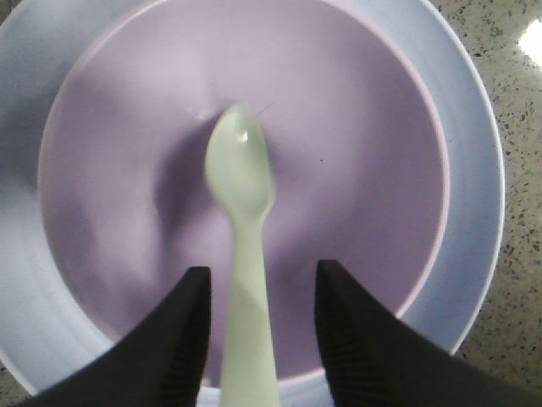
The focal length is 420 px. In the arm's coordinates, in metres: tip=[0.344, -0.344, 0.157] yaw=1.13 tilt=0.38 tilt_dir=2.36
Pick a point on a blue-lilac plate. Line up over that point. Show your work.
Blue-lilac plate: at (474, 170)
Where the gripper would land: (255, 275)
Error right in the picture: about 0.106 m
Error up in the picture: about 0.037 m
Picture right, in the arm's axes = (cos(yaw), sin(yaw)) = (cos(1.13), sin(1.13)) = (0.427, 0.904)
Picture up, in the arm's axes = (-sin(yaw), cos(yaw)) = (-0.904, 0.427)
Move = error right * picture right + error up * picture up = 0.106 * (0.427, 0.904) + 0.037 * (-0.904, 0.427) = (0.012, 0.112) m
Goal = tip + move = (0.344, -0.344) + (0.012, 0.112) = (0.356, -0.232) m
Length of the move = sqrt(0.012^2 + 0.112^2) = 0.113 m
Lined up to begin with (within 0.02 m)? 0.113 >= 0.02, so no
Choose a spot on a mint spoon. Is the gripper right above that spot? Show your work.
Mint spoon: at (241, 170)
Where the gripper would land: (255, 275)
Error right in the picture: about -0.001 m
Error up in the picture: about 0.035 m
Picture right, in the arm's axes = (cos(yaw), sin(yaw)) = (cos(1.13), sin(1.13)) = (0.427, 0.904)
Picture up, in the arm's axes = (-sin(yaw), cos(yaw)) = (-0.904, 0.427)
Move = error right * picture right + error up * picture up = -0.001 * (0.427, 0.904) + 0.035 * (-0.904, 0.427) = (-0.032, 0.014) m
Goal = tip + move = (0.344, -0.344) + (-0.032, 0.014) = (0.312, -0.330) m
Length of the move = sqrt((-0.032)^2 + 0.014^2) = 0.035 m
Lined up (within 0.02 m)? 0.035 >= 0.02, so no
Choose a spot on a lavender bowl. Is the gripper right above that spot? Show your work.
Lavender bowl: at (356, 170)
Where the gripper would land: (255, 275)
Error right in the picture: about 0.048 m
Error up in the picture: about 0.036 m
Picture right, in the arm's axes = (cos(yaw), sin(yaw)) = (cos(1.13), sin(1.13)) = (0.427, 0.904)
Picture up, in the arm's axes = (-sin(yaw), cos(yaw)) = (-0.904, 0.427)
Move = error right * picture right + error up * picture up = 0.048 * (0.427, 0.904) + 0.036 * (-0.904, 0.427) = (-0.012, 0.059) m
Goal = tip + move = (0.344, -0.344) + (-0.012, 0.059) = (0.332, -0.285) m
Length of the move = sqrt((-0.012)^2 + 0.059^2) = 0.060 m
Lined up (within 0.02 m)? 0.060 >= 0.02, so no
